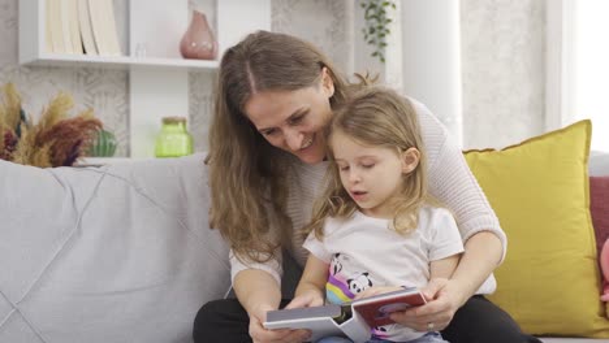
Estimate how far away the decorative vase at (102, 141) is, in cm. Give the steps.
Opposite edges: (88, 147), (117, 147)
True size ≈ 13.0 cm
Apparent size = 117 - 88 = 29 px
Focal length ≈ 840 px
Depth = focal length · true size / apparent size = 840 · 13.0 / 29 = 376.6 cm
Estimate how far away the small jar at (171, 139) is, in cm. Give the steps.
Opposite edges: (173, 116), (173, 157)
True size ≈ 19.4 cm
Apparent size = 157 - 116 = 41 px
Depth = focal length · true size / apparent size = 840 · 19.4 / 41 = 397.5 cm
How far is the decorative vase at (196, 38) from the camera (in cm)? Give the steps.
Opposite edges: (198, 10), (198, 59)
True size ≈ 23.7 cm
Apparent size = 59 - 10 = 49 px
Depth = focal length · true size / apparent size = 840 · 23.7 / 49 = 406.3 cm
